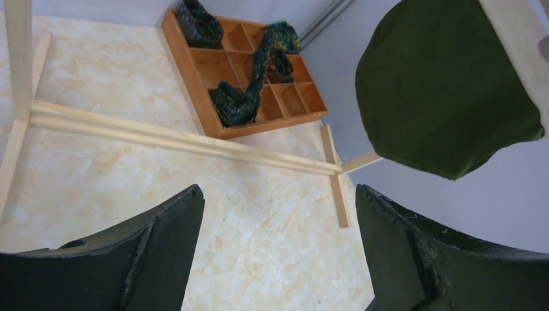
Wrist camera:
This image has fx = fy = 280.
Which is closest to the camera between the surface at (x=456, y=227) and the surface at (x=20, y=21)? surface at (x=20, y=21)
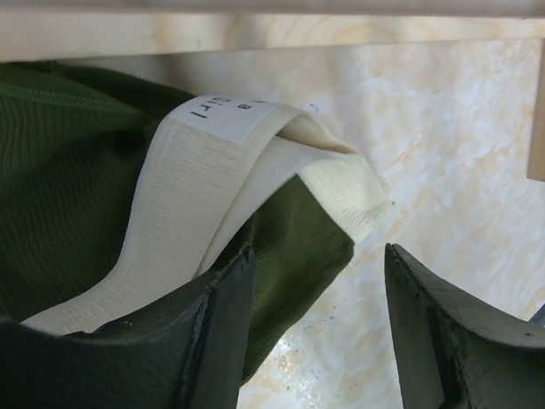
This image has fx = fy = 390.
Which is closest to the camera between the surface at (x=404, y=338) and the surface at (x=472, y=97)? surface at (x=404, y=338)
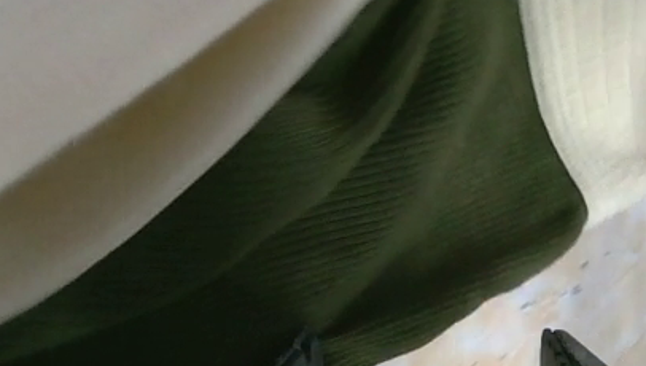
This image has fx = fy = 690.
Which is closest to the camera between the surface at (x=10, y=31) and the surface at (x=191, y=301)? surface at (x=10, y=31)
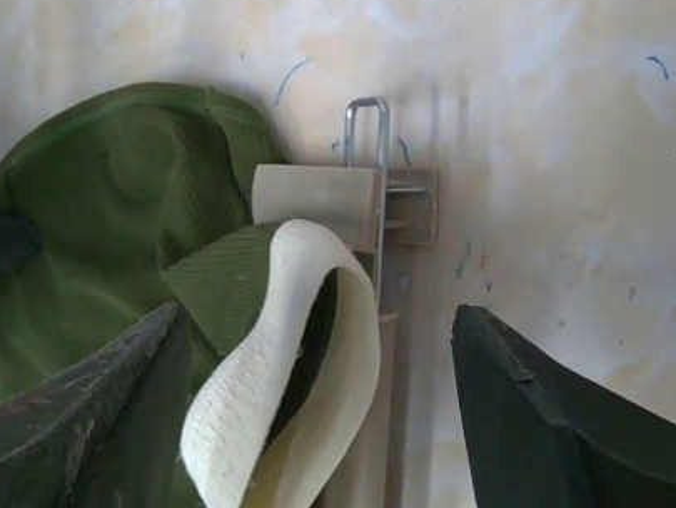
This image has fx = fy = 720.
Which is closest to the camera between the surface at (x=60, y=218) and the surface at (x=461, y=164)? surface at (x=461, y=164)
